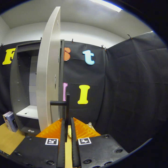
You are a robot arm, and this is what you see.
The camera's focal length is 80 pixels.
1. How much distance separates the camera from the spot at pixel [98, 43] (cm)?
About 111 cm
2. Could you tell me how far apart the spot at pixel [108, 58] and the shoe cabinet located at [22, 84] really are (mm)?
About 1161 mm
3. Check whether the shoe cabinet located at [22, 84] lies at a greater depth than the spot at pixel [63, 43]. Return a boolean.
True
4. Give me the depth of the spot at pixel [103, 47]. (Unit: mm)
About 1136 mm
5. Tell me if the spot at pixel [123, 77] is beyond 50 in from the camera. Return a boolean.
False
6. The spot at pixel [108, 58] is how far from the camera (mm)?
About 1085 mm
